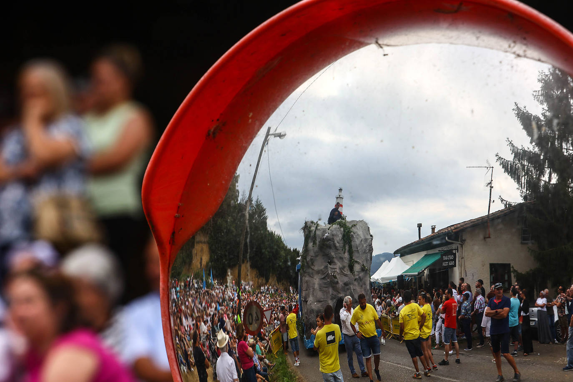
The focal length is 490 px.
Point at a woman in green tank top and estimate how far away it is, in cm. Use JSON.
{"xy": [119, 157], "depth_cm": 248.3}
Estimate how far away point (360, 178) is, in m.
0.799
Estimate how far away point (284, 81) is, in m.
0.878
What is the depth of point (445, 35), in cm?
79.8
